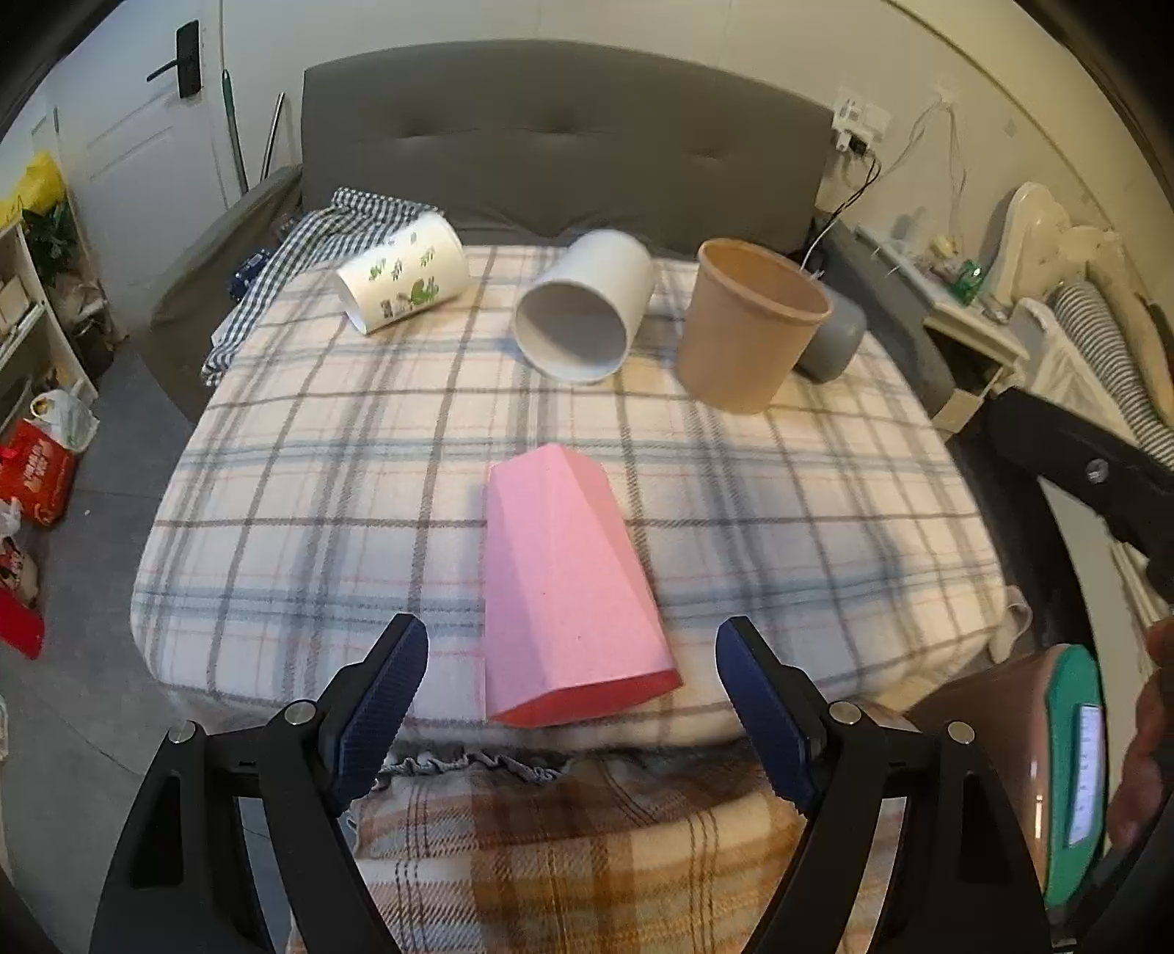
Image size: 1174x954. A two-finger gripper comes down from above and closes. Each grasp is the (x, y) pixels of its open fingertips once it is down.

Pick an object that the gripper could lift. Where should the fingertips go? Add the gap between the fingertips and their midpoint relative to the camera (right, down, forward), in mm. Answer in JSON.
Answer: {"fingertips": [[452, 597], [649, 571]], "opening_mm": 75, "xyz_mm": [-6, 30, 163]}

